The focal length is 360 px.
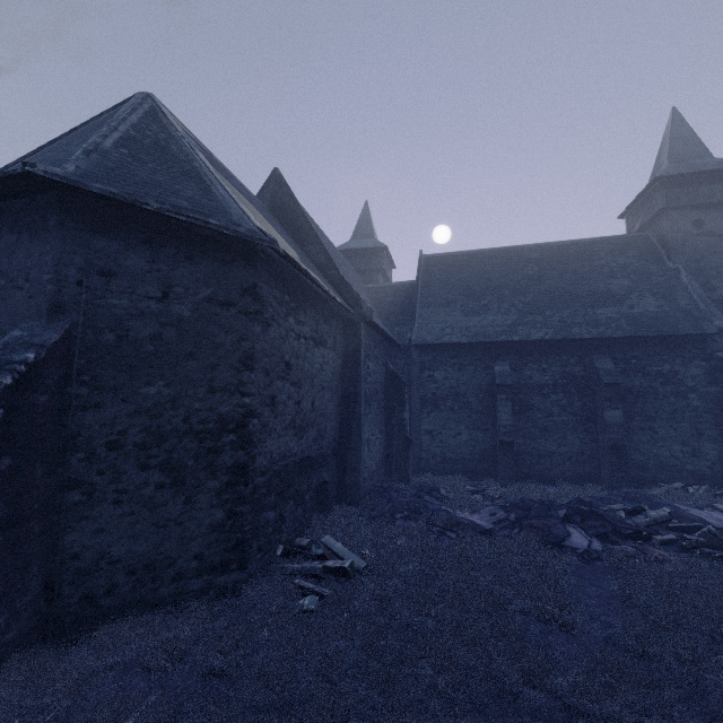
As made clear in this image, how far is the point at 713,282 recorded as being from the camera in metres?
17.7

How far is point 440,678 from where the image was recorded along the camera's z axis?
4.71 m

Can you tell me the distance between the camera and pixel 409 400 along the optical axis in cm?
1948

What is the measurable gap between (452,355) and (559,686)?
14632mm

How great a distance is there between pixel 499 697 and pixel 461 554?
13.0ft

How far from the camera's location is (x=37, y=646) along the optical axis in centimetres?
502

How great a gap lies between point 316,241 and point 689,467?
1814 centimetres

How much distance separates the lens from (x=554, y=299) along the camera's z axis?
1862cm

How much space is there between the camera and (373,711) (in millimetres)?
4039

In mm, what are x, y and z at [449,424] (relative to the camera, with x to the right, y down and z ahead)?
(4382, 3138, 18094)

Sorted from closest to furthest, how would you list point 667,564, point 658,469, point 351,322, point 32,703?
point 32,703
point 667,564
point 351,322
point 658,469

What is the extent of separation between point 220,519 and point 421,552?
461cm

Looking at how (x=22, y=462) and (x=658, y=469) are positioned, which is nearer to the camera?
(x=22, y=462)

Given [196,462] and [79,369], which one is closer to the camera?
[79,369]

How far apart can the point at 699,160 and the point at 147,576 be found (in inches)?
1113

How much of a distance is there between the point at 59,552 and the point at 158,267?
4.90m

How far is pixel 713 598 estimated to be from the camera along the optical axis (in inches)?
254

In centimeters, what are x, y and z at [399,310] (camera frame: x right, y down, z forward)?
(227, -308, 2164)

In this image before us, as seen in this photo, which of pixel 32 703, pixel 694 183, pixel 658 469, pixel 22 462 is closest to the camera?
pixel 32 703

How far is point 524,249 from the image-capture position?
21438mm

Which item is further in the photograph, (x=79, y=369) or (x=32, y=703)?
(x=79, y=369)

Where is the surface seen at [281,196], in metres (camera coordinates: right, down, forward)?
(-3.30, -6.87, 15.00)

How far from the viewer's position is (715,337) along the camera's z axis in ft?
50.9
